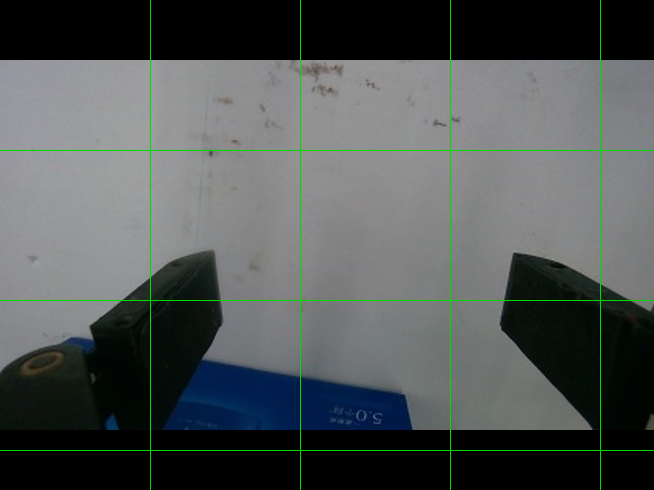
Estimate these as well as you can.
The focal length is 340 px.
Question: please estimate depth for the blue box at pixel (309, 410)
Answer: 21.0 centimeters

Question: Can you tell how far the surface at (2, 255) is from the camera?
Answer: 23.1 centimeters

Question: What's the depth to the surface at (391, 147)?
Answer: 19.8 centimeters

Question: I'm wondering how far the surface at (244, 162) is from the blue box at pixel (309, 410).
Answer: 16.0 centimeters

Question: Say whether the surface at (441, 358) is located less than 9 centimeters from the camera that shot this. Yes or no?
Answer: No

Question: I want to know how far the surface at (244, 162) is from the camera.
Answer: 20.5 centimeters

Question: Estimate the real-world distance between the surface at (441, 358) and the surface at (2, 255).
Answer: 31.2 centimeters

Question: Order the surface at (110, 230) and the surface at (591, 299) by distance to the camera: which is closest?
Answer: The surface at (591, 299)

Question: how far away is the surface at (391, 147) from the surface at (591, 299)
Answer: 15.2 centimeters

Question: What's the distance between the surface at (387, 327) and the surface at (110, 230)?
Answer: 19.7 centimeters

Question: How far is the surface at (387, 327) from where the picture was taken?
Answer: 22.6 centimeters

